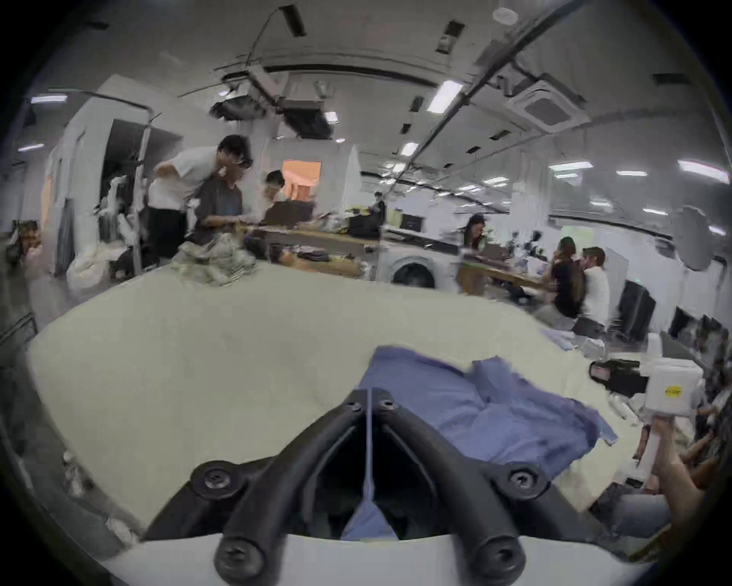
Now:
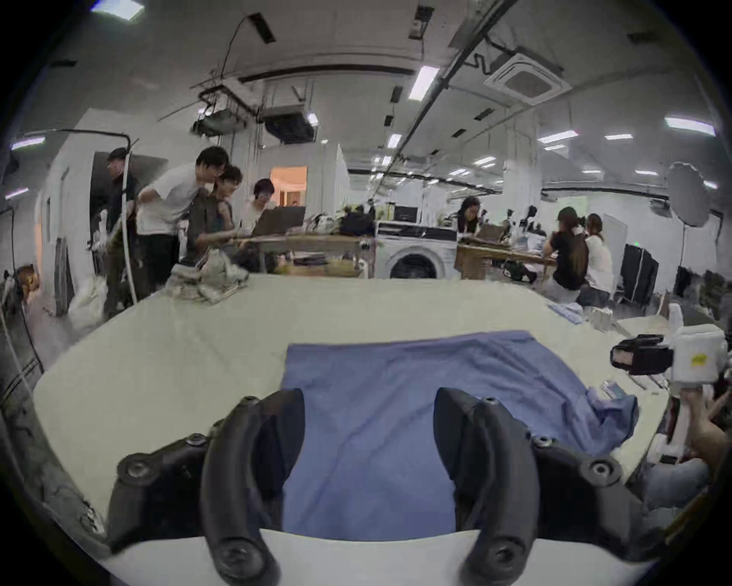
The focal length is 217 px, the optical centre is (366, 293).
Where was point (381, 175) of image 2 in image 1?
[392, 181]
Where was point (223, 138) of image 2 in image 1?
[241, 123]
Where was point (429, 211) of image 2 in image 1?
[435, 223]
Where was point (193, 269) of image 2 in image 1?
[202, 249]
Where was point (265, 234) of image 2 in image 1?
[274, 224]
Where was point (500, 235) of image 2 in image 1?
[503, 255]
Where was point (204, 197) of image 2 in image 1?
[216, 179]
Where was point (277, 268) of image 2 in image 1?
[281, 259]
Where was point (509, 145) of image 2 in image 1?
[522, 168]
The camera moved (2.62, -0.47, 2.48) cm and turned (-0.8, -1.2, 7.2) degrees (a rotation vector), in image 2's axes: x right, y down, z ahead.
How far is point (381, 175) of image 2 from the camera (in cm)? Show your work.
Same point in image 1: (392, 181)
Lens distortion: too large to triangulate
Estimated depth: about 710.4 cm
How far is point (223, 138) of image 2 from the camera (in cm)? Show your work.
Same point in image 1: (241, 123)
Lens distortion: too large to triangulate
Estimated depth: about 411.6 cm
